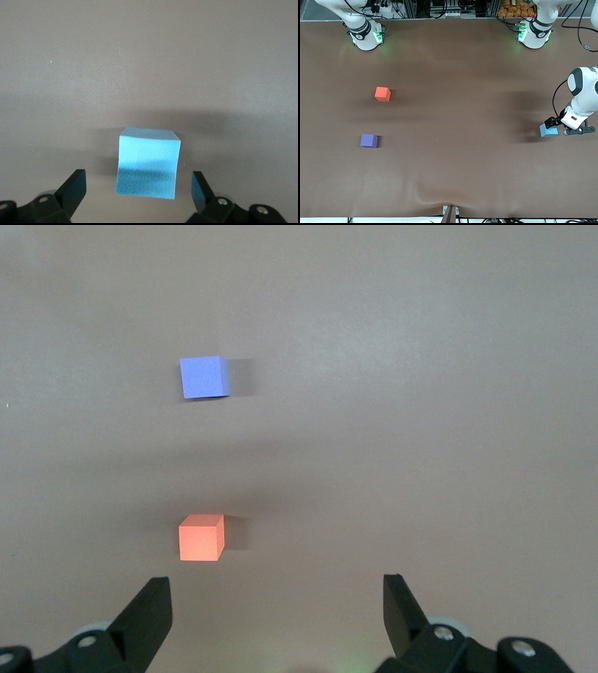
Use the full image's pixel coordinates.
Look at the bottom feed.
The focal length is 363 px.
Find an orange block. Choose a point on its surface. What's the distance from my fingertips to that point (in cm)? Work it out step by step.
Where the fingertips would meet: at (277, 581), depth ≈ 16.4 cm
Orange block: at (201, 536), depth ≈ 58.6 cm
Forward = object depth - fingertip depth = 58.6 - 16.4 = 42.2 cm
Right of the fingertips ≈ -15.2 cm
Down from the fingertips ≈ 8.0 cm
Straight-line distance = sqrt(forward^2 + right^2 + down^2) = sqrt(42.2^2 + (-15.2)^2 + 8.0^2) = 45.6 cm
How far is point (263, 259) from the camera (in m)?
0.567
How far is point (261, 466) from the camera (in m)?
0.627
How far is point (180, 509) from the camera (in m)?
0.641
